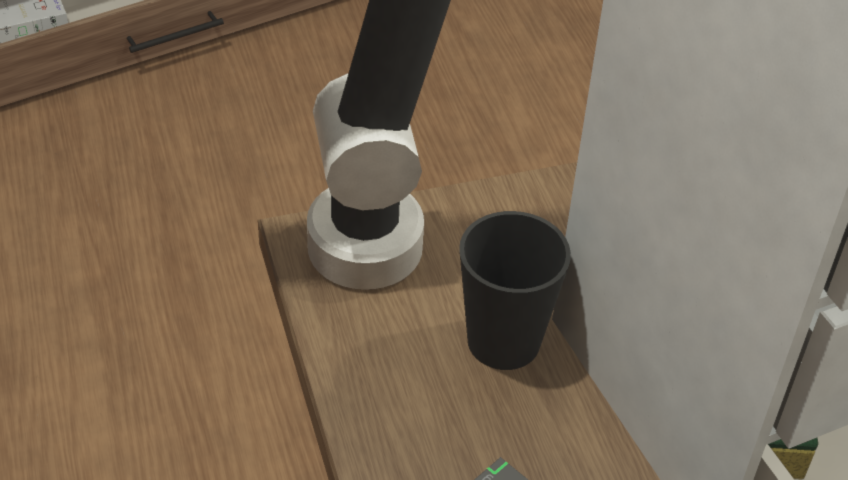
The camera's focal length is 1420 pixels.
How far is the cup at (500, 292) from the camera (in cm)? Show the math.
Physical size: about 10.4 cm
Edge pixels: (477, 359), (528, 213)
Size in the image = sqrt((528 - 477)^2 + (359 - 213)^2) = 155 px
Distance from the camera = focal length * physical size / size in the image = 1420 * 10.4 / 155 = 95.3 cm
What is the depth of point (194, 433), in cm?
188.1
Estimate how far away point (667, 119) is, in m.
0.745
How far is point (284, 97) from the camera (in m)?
2.351
